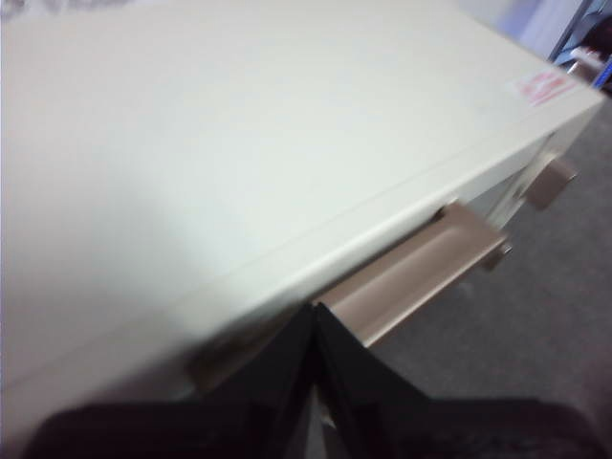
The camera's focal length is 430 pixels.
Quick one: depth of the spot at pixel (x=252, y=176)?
17.7 centimetres
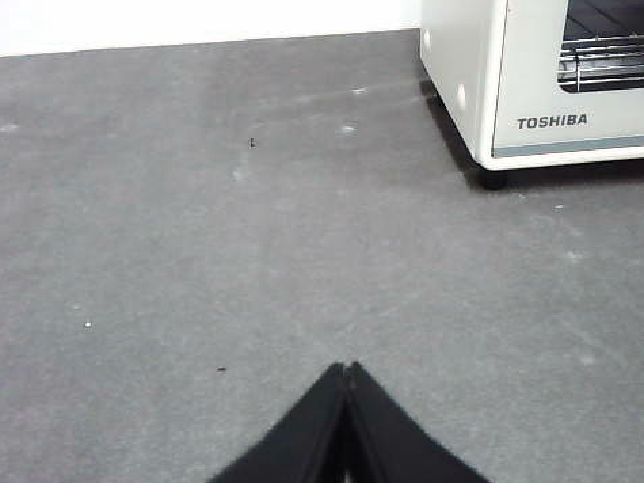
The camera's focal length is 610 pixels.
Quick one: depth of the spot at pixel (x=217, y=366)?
28.7 centimetres
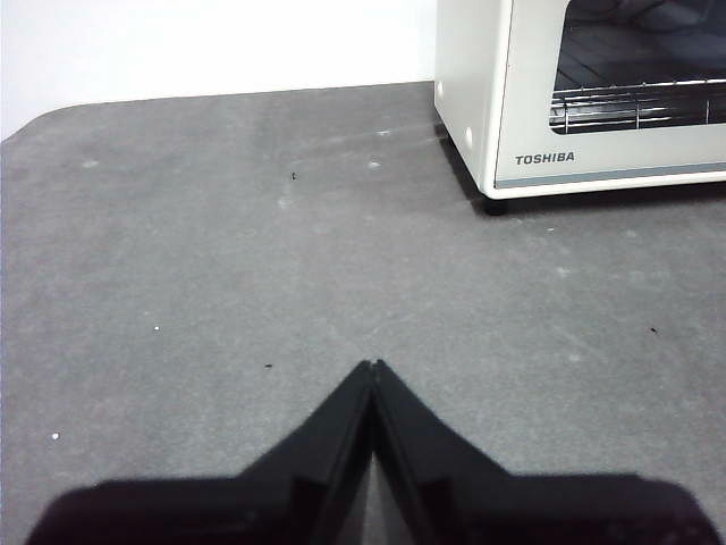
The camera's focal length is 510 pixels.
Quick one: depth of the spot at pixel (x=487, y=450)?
23.5 centimetres
